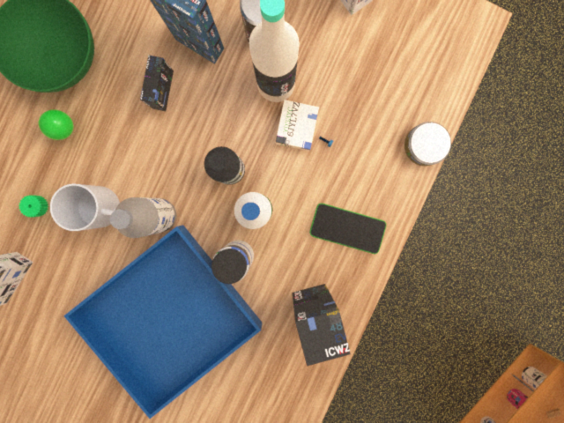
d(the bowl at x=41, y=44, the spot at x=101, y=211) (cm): 36.6
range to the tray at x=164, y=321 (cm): 75.9
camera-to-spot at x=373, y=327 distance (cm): 153.5
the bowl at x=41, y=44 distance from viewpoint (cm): 74.4
